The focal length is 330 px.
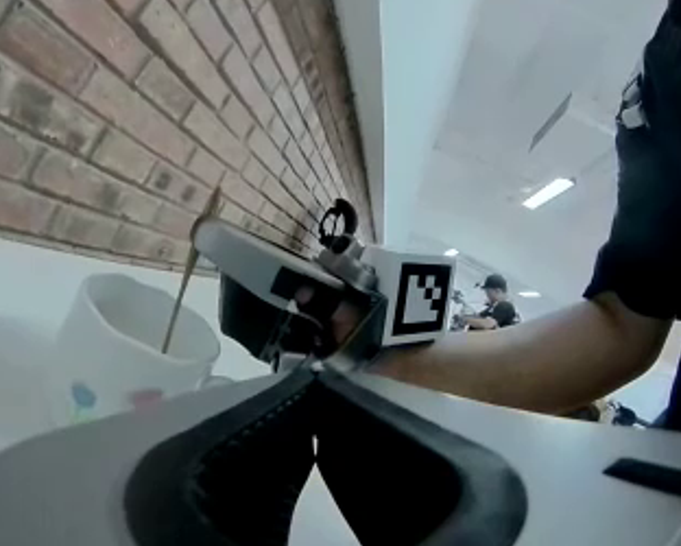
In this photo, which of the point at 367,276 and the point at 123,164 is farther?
the point at 123,164

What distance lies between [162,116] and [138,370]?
1.351ft

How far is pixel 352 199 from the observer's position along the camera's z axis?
6.037 feet

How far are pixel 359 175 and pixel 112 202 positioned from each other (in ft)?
4.653

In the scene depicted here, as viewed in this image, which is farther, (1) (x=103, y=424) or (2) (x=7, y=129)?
(2) (x=7, y=129)

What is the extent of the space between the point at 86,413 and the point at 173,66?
1.461ft

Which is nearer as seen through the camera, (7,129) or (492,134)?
(7,129)

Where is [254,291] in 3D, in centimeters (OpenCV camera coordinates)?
(-5.4, 1.3, 20.7)

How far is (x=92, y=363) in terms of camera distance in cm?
15.4

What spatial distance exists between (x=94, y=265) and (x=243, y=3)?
0.484 m

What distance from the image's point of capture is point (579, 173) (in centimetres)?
320.1

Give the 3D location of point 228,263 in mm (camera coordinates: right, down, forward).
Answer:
(-71, -5, 202)

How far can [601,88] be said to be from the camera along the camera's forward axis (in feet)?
6.869

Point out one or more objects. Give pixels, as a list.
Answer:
- spoon (182, 287)

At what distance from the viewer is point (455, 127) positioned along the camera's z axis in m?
3.604

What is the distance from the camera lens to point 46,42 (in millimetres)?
208

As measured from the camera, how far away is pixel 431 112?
6.509ft

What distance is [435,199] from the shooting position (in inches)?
207.13
